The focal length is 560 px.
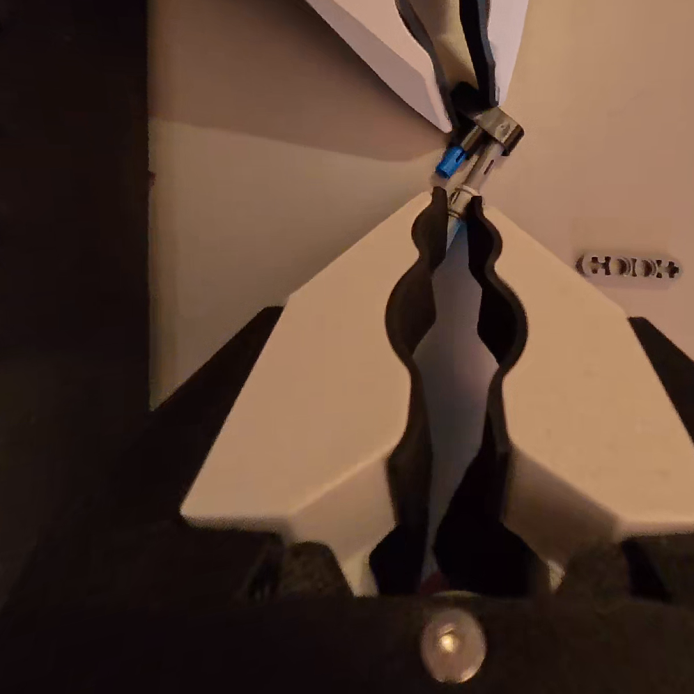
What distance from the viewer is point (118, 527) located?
0.072 meters

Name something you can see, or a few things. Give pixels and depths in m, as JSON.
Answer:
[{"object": "connector", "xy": [492, 127], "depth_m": 0.140}, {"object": "blue pin", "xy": [449, 163], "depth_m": 0.143}]

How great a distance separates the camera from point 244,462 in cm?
7.6

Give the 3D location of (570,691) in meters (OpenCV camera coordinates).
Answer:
(0.019, 0.028, 0.049)

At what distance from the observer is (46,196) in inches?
5.09

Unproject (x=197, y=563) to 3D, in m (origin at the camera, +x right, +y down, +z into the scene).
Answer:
(-0.014, 0.022, 0.068)

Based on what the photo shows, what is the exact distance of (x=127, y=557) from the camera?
7.0 cm

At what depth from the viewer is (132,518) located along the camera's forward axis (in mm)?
73

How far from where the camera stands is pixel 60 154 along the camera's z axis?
130 mm

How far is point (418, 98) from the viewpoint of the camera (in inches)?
5.26

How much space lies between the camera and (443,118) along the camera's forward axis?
13.9 cm
